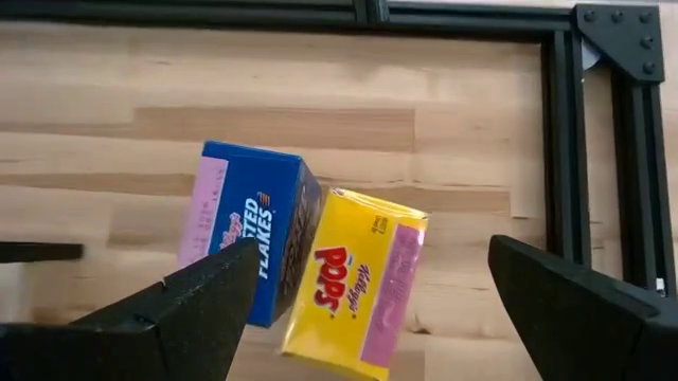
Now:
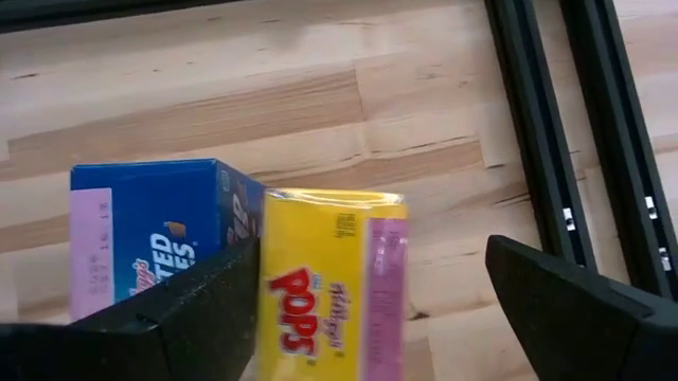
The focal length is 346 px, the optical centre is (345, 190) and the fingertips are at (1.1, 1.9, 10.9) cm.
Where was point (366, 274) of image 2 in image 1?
[386, 264]
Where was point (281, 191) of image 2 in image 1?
[339, 190]
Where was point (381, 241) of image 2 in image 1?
[403, 243]
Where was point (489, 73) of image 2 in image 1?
[532, 137]
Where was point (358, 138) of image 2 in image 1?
[404, 166]
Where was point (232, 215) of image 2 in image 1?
[299, 200]
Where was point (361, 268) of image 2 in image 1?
[384, 259]
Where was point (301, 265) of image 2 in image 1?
[342, 245]
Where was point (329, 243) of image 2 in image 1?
[365, 235]
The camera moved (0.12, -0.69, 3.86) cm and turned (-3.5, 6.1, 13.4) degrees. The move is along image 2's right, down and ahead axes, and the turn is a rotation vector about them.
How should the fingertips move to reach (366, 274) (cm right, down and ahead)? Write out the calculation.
Same point in image 1: (386, 264)
Lens distortion: small
Corrected for the turn = (386, 264) rotated by (3.5, -6.1, -13.4) degrees = (362, 235)
Disparity in y = 235 − 274 = -39 px
Pixels from centre = 235 − 190 = 45 px
Depth = (focal length × move down − pixels from centre × move ahead) ÷ disparity = (346 × (-0.69) − 45 × 3.86) ÷ (-39) = (-238.74 − 173.7) ÷ (-39) = -412.44 ÷ (-39) = 10.6 cm
Right of the camera = (x − centre x) × depth ÷ focal length = (366 − 345) × 10.6 ÷ 346 = 0.6 cm
Down from the camera = (y − centre y) × depth ÷ focal length = (274 − 190) × 10.6 ÷ 346 = 2.6 cm
From the fingertips = (right, down, depth) − fingertips = (0.6, 2.6, 10.6) − (1.1, 1.9, 10.9) = (-0.5, 0.7, -0.3) cm
Between the fingers? yes
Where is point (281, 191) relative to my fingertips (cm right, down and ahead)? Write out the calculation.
Same point in image 1: (339, 190)
Lens distortion: small
Corrected for the turn = (339, 190) rotated by (3.5, -6.1, -13.4) degrees = (300, 175)
Disparity in x = 300 − 281 = 19 px
Pixels from centre = 300 − 345 = -45 px
Depth = (focal length × move right − pixels from centre × move ahead) ÷ disparity = (346 × 0.12 − (-45) × 3.86) ÷ 19 = (41.52 − (-173.7)) ÷ 19 = 215.22 ÷ 19 = 11.3 cm
Right of the camera = (x − centre x) × depth ÷ focal length = (281 − 345) × 11.3 ÷ 346 = -2.1 cm
Down from the camera = (y − centre y) × depth ÷ focal length = (191 − 190) × 11.3 ÷ 346 = 0.0 cm
From the fingertips = (right, down, depth) − fingertips = (-2.1, 0.0, 11.3) − (1.1, 1.9, 10.9) = (-3.2, -1.9, 0.4) cm
Between the fingers? maybe
